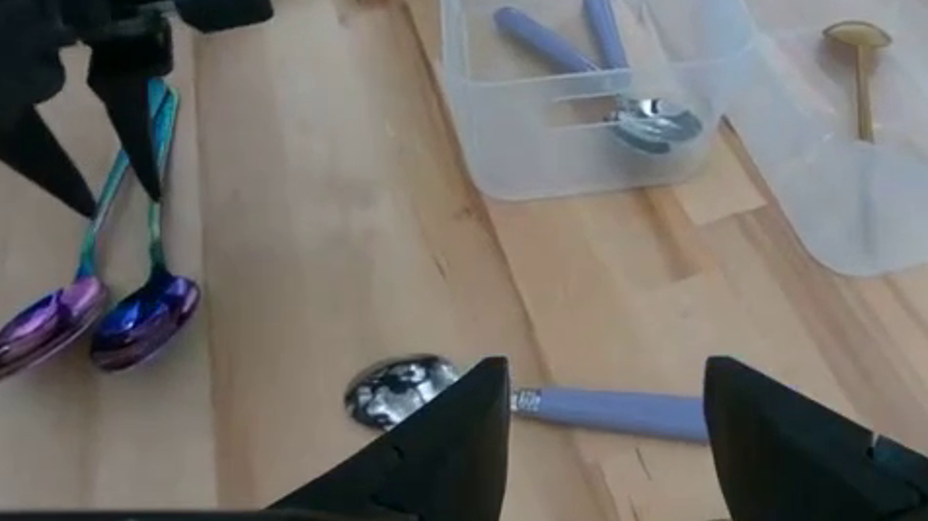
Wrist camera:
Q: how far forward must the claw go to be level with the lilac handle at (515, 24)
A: Approx. 33.0 cm
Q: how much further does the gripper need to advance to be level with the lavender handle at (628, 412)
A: Approx. 12.4 cm
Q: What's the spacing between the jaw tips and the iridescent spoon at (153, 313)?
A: Approx. 24.2 cm
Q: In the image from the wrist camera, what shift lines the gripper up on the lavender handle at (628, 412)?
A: 1.9 cm right, then 8.8 cm down
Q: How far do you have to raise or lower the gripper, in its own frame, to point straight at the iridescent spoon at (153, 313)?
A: 5.5 cm down
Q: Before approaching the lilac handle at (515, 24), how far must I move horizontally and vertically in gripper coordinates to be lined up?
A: 3.7 cm left, then 6.1 cm up
